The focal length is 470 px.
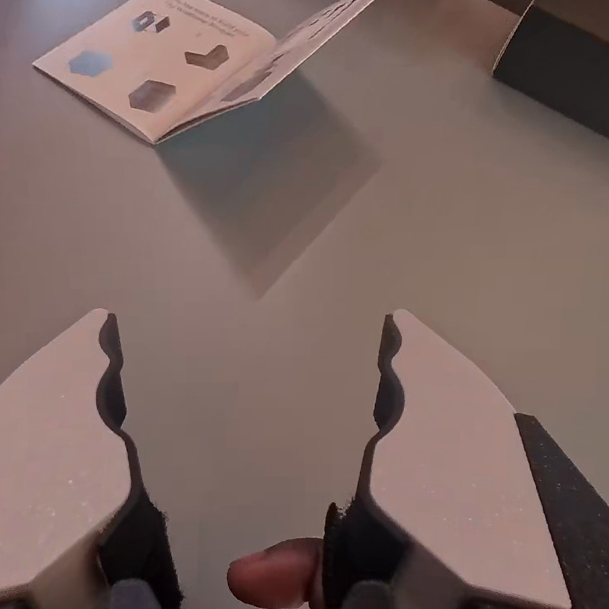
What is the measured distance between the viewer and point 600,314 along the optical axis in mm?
261

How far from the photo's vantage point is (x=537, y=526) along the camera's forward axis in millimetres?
71

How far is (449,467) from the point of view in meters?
0.079

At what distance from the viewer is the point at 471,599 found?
0.060m

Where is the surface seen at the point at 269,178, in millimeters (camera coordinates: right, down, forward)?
(-22, -70, 273)

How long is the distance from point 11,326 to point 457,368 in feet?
0.659

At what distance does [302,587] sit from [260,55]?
292mm

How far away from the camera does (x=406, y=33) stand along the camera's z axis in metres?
0.350

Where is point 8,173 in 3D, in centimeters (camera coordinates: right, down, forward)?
(-16.4, -7.1, 24.9)

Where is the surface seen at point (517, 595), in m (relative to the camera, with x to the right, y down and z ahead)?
(0.027, 0.038, 0.061)

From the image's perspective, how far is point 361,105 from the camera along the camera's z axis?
311 millimetres

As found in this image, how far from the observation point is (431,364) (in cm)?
10.5

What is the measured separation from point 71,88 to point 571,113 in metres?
0.313

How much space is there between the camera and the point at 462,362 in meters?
0.108

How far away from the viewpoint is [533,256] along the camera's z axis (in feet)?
0.896
